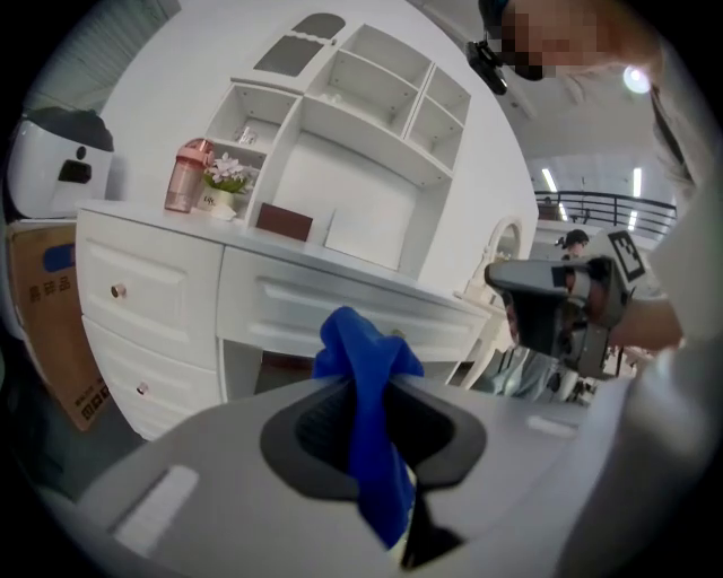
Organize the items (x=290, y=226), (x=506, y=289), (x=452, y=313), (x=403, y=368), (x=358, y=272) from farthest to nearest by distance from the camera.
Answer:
1. (x=290, y=226)
2. (x=452, y=313)
3. (x=358, y=272)
4. (x=506, y=289)
5. (x=403, y=368)

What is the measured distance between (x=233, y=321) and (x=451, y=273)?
1257 millimetres

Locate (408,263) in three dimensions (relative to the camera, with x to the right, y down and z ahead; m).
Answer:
(0.226, -0.127, 0.856)

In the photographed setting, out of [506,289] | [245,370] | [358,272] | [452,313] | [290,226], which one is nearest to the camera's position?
[506,289]

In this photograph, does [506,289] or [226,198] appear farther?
[226,198]

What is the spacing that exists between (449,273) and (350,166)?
3.057ft

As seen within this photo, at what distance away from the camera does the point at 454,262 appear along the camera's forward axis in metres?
1.133

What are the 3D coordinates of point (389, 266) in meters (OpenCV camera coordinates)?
(0.138, -0.118, 0.932)

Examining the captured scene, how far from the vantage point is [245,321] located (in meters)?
0.225

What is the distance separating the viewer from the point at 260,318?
0.233m

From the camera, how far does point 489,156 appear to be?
97.2cm

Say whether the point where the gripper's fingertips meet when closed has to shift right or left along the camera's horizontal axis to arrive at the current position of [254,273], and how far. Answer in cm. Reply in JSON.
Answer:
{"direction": "left", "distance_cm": 15.9}

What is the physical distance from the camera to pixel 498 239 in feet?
3.872

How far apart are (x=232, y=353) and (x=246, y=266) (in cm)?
21.4

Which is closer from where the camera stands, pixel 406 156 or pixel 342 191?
pixel 406 156

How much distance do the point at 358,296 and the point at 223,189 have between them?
59.2 cm

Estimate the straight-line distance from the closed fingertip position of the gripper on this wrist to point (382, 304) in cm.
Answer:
18.5

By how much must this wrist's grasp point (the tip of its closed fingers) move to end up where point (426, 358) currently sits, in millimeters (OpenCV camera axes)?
(140, 114, 265)

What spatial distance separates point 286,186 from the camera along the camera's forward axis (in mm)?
673

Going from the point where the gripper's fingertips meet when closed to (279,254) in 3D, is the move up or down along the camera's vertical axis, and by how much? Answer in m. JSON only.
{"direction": "up", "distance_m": 0.099}

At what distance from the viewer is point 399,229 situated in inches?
35.42

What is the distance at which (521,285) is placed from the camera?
0.429 feet

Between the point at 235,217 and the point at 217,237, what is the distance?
0.420m

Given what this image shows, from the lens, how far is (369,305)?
0.285 metres

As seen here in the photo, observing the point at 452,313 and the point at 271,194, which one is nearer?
the point at 452,313

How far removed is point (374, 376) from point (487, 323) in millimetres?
1143

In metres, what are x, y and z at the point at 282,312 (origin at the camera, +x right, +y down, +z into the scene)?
(-0.122, 0.036, 0.241)
